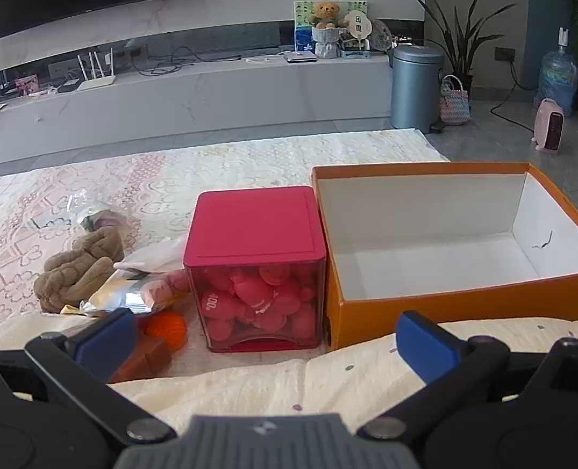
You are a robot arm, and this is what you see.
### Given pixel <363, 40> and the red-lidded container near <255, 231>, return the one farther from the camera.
pixel <363, 40>

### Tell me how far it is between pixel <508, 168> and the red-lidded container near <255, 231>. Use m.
approximately 0.329 metres

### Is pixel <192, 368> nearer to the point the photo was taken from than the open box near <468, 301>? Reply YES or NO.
NO

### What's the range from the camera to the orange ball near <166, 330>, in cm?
approximately 37.1 centimetres

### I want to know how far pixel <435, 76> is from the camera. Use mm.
approximately 1647 millimetres

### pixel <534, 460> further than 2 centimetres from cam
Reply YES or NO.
YES

